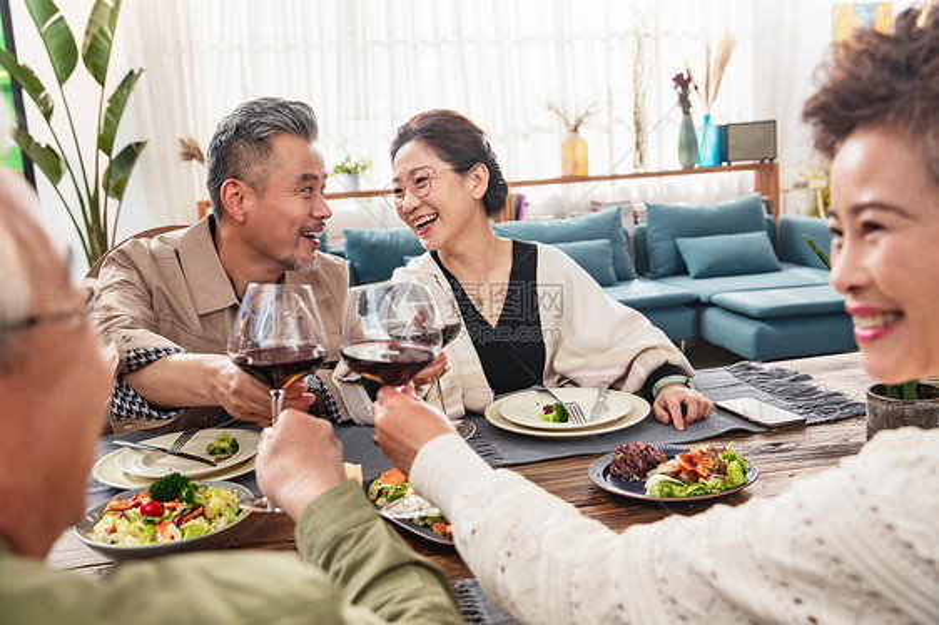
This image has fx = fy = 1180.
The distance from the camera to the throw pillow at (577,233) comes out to 4.4 meters.
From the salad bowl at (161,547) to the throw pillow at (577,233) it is 3.2 meters.
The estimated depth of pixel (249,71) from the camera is 4.6 meters.
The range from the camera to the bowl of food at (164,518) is 1.3 meters.
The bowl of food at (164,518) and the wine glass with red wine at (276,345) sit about 0.2 meters from each other.
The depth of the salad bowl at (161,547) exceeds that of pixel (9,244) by 0.4 meters.
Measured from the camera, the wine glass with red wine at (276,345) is 1.3 meters away.
